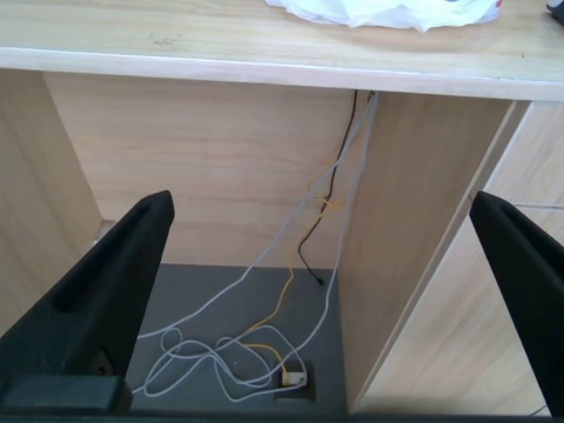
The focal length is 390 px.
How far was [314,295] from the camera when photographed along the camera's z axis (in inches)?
51.65

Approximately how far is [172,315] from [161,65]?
3.476 ft

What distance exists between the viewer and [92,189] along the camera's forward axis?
3.834ft

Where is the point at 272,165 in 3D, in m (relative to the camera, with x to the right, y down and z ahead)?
(-0.024, -0.124, 1.069)

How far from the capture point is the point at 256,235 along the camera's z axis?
127.4 cm

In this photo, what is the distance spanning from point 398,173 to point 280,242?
63.8 centimetres

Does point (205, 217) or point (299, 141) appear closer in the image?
point (299, 141)

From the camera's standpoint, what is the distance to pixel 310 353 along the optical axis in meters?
1.189

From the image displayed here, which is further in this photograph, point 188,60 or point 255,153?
point 255,153

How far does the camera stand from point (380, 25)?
38.4 cm

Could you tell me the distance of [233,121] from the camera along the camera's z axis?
981 millimetres

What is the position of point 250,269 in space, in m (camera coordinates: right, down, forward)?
(-0.104, 0.199, 1.374)

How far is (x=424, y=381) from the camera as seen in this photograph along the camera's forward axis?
2.713 feet

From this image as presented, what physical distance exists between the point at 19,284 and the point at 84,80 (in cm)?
47.2

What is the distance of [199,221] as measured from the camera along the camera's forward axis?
124.1 cm

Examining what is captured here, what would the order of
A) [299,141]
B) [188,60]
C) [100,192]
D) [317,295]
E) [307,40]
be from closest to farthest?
[188,60], [307,40], [299,141], [100,192], [317,295]

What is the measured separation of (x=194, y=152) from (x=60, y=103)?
324mm

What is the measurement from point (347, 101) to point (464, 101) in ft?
1.580

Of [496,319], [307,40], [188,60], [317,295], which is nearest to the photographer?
[188,60]

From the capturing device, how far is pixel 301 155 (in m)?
1.040

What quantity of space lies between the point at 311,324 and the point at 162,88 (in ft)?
2.622

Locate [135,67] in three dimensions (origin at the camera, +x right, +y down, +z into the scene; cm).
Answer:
(-12.1, -12.0, 33.9)
